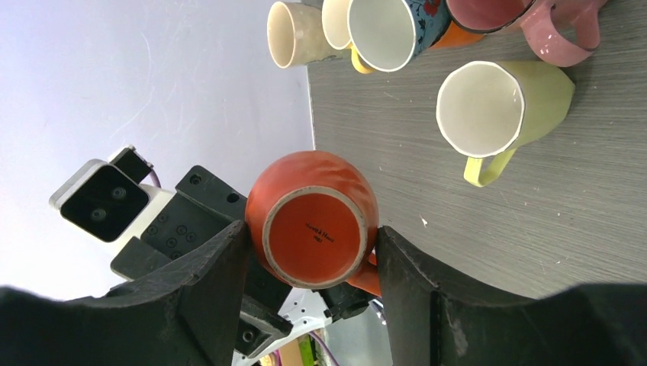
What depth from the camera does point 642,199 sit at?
28.9 cm

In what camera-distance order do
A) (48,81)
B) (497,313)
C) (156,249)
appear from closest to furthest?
(497,313), (156,249), (48,81)

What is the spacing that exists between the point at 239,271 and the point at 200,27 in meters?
0.672

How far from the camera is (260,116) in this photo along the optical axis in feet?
2.503

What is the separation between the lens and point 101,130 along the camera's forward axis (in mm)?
607

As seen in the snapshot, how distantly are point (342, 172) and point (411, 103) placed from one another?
0.395 meters

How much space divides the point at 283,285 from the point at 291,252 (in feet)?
0.322

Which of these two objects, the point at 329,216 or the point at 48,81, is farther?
the point at 48,81

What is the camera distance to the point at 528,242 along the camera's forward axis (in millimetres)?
387

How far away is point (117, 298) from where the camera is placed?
2.41 inches

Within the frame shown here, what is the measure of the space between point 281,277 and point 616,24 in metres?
0.348

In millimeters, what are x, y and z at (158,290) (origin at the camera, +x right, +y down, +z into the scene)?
(-34, 22, 69)

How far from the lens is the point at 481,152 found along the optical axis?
291 millimetres

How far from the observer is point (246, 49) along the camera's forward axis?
0.710 m

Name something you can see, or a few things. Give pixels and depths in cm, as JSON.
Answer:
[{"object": "orange mug", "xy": [317, 221], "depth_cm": 12.5}, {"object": "dark patterned mug", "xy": [389, 30], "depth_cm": 32.4}, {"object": "pink mug", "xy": [549, 23], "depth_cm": 22.4}]

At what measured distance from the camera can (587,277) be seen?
1.117 feet

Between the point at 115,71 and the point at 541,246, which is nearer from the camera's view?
the point at 541,246

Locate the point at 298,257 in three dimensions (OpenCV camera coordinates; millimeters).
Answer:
(-8, 27, 126)
